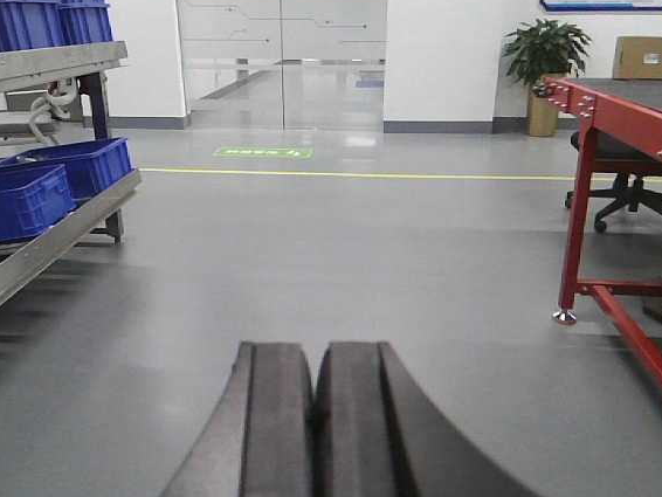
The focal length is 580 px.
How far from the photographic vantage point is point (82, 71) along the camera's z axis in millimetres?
1981

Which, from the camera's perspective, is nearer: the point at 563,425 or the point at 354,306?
the point at 563,425

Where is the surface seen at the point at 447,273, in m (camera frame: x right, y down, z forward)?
(0.486, 0.102, 2.418)

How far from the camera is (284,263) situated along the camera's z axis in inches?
98.69

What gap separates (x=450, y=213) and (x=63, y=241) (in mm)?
1969

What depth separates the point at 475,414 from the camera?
1593 mm

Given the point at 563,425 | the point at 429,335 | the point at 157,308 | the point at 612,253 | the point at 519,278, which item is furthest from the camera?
the point at 612,253

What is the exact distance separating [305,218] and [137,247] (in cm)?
86.9

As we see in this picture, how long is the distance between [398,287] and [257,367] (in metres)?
2.214

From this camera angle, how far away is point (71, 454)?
1.446 m

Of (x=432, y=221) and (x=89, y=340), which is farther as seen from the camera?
(x=432, y=221)

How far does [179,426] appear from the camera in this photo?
5.056ft

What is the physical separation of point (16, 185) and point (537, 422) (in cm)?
182.6

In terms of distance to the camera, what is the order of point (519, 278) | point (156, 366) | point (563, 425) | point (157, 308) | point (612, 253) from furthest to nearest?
point (612, 253) → point (519, 278) → point (157, 308) → point (156, 366) → point (563, 425)

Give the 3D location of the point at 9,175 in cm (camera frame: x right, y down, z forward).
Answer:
(-111.6, -25.3, 198.0)

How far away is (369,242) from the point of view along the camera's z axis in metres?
2.733

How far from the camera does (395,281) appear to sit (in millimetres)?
2339

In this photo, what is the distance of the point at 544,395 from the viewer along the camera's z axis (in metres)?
1.663

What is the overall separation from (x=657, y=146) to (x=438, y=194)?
79.34 inches

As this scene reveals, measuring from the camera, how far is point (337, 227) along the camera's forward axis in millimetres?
2915

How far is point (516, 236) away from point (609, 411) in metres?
1.289

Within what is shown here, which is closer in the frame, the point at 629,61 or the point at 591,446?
the point at 591,446

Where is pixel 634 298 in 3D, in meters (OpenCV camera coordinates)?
(1.113, 0.183, 2.168)
